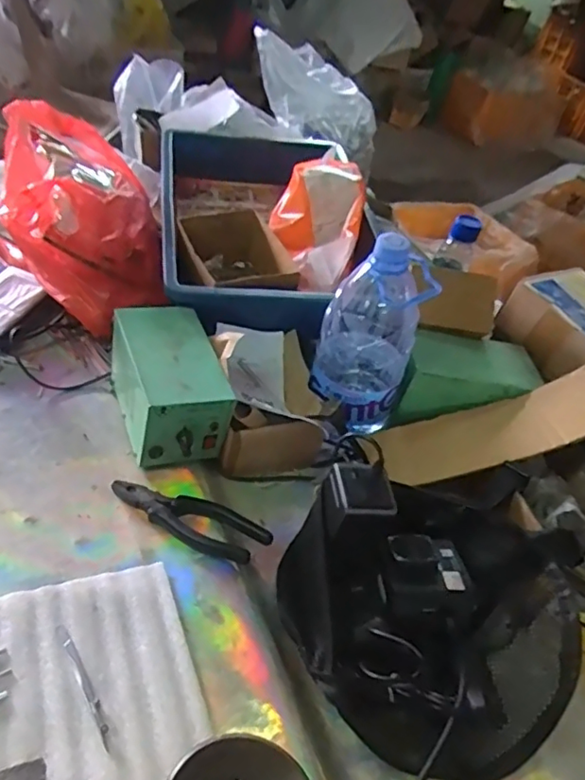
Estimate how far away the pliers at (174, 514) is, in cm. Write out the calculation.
Edges: (111, 484), (250, 554)
True span parallel to the image plane ≈ 15.4 cm
Apparent span = √((250 - 111)² + (554 - 484)²) = 156 px
Focal length ≈ 580 px
Distance = focal length × true span / apparent span = 580 × 15.4 / 156 = 57.3 cm
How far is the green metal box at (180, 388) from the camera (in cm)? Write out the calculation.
Edges: (173, 306), (173, 465)
True span parallel to the image plane ≈ 17.3 cm
Apparent span = 465 - 306 = 159 px
Distance = focal length × true span / apparent span = 580 × 17.3 / 159 = 63.1 cm
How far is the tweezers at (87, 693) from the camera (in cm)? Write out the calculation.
Edges: (58, 626), (109, 745)
True span parallel to the image plane ≈ 10.2 cm
Apparent span = √((109 - 58)² + (745 - 626)²) = 129 px
Distance = focal length × true span / apparent span = 580 × 10.2 / 129 = 45.9 cm
